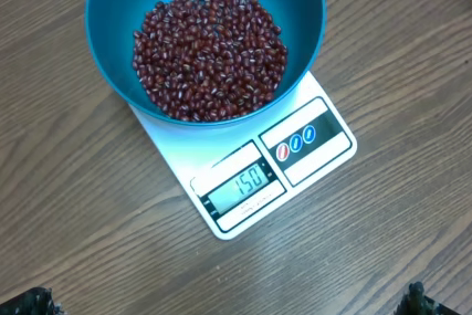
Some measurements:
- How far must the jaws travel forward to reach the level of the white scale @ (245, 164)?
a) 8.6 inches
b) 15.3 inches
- a)
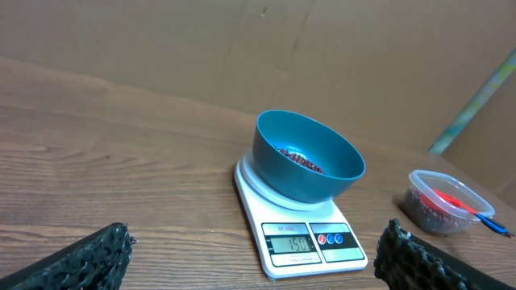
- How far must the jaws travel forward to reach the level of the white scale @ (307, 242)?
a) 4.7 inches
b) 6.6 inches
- b)
